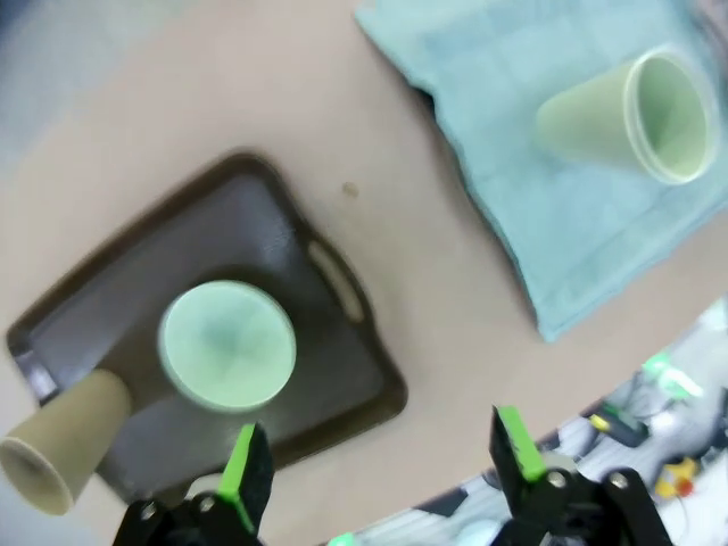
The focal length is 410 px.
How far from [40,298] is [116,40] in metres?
0.271

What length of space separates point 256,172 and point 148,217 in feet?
0.346

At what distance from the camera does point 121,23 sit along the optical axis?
0.298m

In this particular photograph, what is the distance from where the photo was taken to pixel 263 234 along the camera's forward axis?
1.176 feet

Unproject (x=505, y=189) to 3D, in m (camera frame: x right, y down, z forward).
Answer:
(0.129, -0.081, 0.350)

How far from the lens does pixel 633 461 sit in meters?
0.657

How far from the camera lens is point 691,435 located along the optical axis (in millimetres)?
661

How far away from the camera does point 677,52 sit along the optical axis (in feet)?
1.056

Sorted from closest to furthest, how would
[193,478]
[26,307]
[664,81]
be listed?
1. [664,81]
2. [26,307]
3. [193,478]

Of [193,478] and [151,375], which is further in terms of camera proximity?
[193,478]

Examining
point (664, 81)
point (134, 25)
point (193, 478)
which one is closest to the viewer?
point (664, 81)

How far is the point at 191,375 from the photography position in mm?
331

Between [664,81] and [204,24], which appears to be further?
[204,24]

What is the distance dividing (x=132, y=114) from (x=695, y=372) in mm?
859

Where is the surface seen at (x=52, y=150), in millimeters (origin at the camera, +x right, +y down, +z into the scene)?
(-318, -133, 323)

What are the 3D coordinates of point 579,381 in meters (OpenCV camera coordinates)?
(0.251, 0.118, 0.423)

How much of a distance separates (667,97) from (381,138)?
241 mm

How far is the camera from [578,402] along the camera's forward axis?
1.412ft

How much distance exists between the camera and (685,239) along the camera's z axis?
0.387m

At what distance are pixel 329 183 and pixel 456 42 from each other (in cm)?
16.8

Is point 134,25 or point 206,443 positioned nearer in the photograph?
point 134,25

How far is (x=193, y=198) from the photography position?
34.1 cm

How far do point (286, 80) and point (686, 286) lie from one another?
0.513 metres
